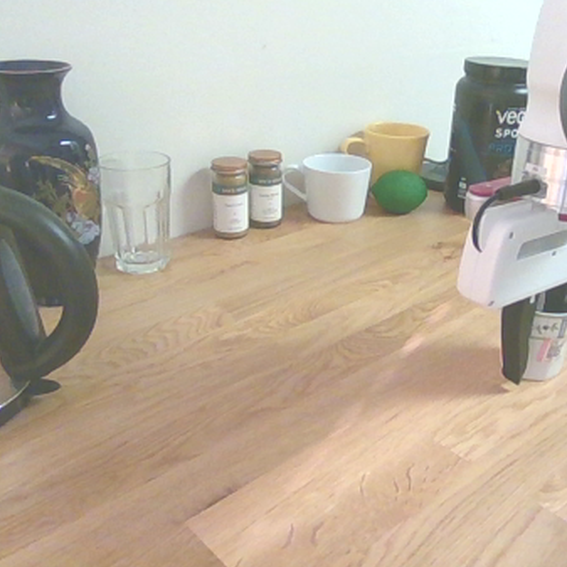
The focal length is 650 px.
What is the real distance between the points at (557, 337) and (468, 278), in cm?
14.9
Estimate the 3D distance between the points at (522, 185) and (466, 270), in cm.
7.8
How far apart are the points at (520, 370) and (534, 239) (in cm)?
13.6
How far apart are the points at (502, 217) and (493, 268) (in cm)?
3.9
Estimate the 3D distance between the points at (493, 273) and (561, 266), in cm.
8.8
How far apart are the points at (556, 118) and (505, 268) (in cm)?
11.9
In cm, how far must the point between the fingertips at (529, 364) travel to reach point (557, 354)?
3.0
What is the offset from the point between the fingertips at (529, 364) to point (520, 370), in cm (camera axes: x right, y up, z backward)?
-1.6, -0.2, 2.7
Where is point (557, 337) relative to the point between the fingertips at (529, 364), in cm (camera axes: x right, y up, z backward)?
2.5, 2.6, 0.7
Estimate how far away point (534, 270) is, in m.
0.532
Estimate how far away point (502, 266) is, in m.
0.504
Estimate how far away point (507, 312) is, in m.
0.574
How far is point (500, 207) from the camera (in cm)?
50.0
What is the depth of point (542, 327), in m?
0.624
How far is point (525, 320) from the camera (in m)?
0.566
